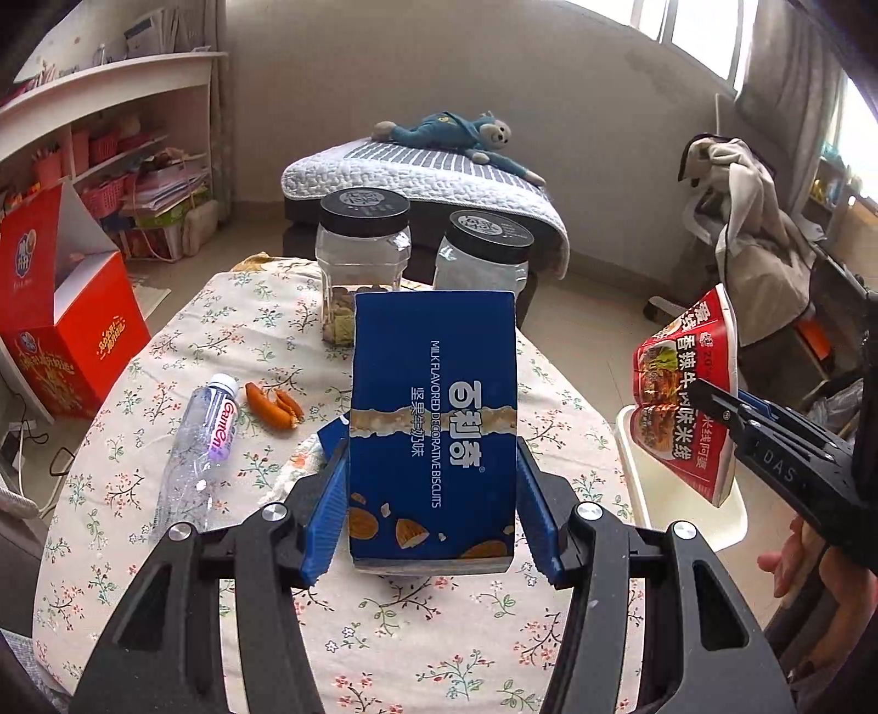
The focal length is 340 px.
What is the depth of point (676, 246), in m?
1.119
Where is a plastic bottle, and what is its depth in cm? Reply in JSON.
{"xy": [198, 444], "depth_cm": 21.9}
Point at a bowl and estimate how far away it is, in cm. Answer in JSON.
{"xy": [686, 396], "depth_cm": 17.7}
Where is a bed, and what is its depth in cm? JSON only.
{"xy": [423, 176], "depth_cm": 56.4}
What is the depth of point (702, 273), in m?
1.041
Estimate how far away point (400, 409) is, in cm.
10.7
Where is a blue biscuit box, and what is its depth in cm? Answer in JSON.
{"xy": [433, 417], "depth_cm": 10.6}
